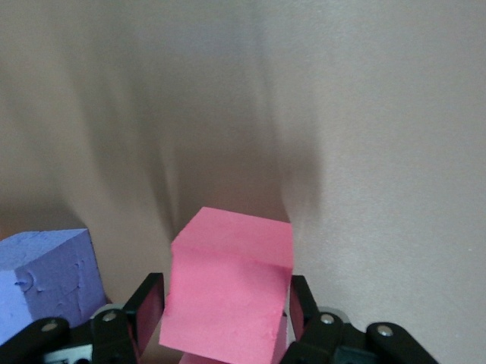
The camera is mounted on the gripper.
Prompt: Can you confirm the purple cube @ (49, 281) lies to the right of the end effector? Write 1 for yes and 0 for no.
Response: 0

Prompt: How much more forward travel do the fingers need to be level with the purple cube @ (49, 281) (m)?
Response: Around 0.014 metres.

